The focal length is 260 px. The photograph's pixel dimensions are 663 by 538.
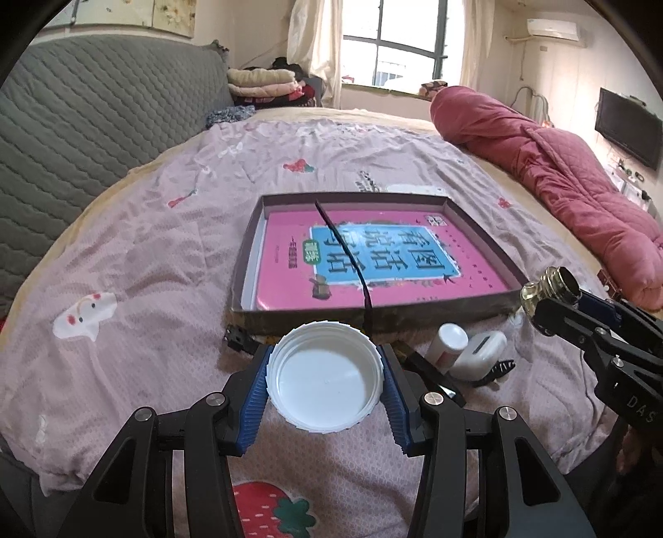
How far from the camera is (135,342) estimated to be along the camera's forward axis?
184mm

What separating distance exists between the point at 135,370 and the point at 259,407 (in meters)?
0.165

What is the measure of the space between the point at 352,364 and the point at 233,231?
27.4cm

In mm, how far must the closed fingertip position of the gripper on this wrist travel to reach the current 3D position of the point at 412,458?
103

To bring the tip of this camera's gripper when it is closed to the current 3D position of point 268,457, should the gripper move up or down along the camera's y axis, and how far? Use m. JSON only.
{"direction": "down", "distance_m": 0.080}

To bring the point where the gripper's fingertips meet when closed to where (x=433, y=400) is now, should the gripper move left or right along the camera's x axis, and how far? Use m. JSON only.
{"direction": "right", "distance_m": 0.036}

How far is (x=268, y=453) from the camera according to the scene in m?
0.140

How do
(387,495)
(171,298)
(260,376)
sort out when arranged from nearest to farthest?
(260,376)
(387,495)
(171,298)

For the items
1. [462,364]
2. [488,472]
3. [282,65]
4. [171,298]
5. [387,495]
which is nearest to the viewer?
[488,472]

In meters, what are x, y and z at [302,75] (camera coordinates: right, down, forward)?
(-0.238, -2.015, 1.854)

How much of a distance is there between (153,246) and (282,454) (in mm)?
283

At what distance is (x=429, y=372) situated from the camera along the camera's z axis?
7.19 inches

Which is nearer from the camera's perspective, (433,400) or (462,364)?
(433,400)

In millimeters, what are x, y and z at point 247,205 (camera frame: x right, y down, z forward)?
(-124, -122, 371)

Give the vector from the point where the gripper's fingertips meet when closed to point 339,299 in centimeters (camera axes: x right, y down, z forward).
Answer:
(1.2, -2.0, 11.1)

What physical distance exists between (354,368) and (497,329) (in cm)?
20.1

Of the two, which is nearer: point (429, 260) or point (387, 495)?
point (387, 495)

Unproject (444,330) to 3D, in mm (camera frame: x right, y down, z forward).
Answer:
(91, 37, 184)

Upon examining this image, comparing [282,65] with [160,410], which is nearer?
[160,410]

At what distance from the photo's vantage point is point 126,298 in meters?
0.227

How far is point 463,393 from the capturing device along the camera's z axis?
0.586 ft

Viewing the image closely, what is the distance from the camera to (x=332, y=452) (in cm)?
14.4

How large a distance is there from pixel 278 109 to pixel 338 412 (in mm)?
1829

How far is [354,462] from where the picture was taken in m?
0.139

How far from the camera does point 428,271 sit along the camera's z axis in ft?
0.906

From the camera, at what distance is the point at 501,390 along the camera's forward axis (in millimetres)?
177

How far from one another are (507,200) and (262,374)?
68.8 centimetres
